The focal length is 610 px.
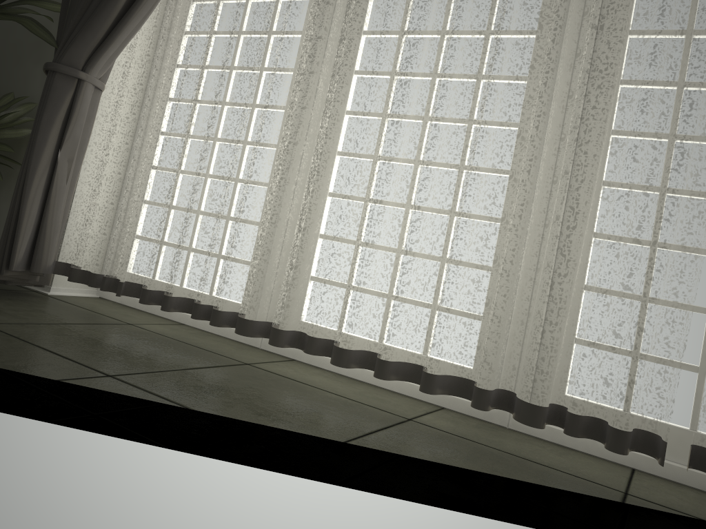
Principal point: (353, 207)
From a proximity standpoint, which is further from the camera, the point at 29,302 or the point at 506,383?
the point at 29,302

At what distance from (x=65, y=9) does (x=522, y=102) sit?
205cm

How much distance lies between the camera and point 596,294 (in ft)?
5.20

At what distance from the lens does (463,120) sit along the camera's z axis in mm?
1903

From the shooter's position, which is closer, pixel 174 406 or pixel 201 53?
pixel 174 406

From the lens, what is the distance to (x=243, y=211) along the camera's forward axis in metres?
2.15

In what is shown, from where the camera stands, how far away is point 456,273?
175cm

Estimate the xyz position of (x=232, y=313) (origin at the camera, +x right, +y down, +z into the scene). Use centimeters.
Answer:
(-43, 38, 217)

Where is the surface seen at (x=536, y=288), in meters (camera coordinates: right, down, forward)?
(0.52, 0.23, 1.72)

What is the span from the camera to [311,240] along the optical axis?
201 centimetres

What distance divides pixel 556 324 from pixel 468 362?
31 centimetres

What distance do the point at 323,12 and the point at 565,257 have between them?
3.89 ft

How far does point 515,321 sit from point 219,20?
5.20ft

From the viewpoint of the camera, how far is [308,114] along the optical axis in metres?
2.12

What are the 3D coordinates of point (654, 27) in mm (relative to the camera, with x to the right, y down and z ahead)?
(809, -482, 1632)

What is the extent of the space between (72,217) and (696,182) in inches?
93.8

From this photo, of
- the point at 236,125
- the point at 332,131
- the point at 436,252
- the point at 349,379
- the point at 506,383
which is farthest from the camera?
the point at 236,125

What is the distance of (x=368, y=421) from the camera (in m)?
1.67

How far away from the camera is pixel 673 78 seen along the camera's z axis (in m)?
1.63

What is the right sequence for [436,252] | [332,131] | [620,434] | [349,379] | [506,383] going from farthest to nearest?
[349,379]
[332,131]
[436,252]
[506,383]
[620,434]

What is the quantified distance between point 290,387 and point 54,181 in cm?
131

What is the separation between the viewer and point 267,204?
6.89ft

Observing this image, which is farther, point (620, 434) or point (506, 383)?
point (506, 383)
